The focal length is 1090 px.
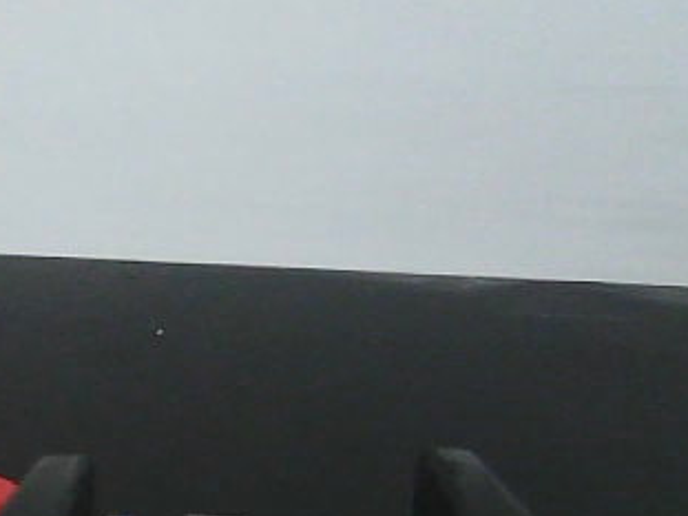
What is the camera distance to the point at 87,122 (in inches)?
34.31

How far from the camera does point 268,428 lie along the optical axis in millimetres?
692

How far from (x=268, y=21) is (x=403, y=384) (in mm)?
299

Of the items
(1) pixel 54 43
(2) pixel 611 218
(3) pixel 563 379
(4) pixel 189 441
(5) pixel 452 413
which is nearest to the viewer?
(4) pixel 189 441

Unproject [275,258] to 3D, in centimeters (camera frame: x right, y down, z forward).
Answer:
(-5.7, 0.1, 92.3)

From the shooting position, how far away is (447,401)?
73.9 centimetres

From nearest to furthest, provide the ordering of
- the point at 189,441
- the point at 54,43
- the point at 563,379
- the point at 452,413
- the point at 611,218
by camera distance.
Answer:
the point at 189,441 < the point at 452,413 < the point at 563,379 < the point at 54,43 < the point at 611,218

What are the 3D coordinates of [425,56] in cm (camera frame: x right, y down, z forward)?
(6.4, -15.6, 85.8)

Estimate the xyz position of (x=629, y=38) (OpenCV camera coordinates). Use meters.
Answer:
(0.216, -0.167, 0.858)

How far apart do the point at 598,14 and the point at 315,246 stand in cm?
28.6

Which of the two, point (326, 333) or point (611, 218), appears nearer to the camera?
point (326, 333)

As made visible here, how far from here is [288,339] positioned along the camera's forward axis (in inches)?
31.57

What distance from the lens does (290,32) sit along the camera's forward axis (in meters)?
0.846

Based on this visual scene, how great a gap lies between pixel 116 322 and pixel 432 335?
0.237m

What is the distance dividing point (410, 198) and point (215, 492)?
360 millimetres

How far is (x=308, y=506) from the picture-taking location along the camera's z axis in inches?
24.43

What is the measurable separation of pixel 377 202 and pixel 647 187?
217mm

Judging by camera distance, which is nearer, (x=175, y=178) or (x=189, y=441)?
(x=189, y=441)

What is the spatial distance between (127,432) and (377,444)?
0.156 meters

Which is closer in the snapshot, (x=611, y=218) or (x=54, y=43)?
(x=54, y=43)

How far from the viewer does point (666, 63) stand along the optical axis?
868 millimetres

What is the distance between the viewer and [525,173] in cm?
90.1

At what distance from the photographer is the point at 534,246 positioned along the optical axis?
0.929m
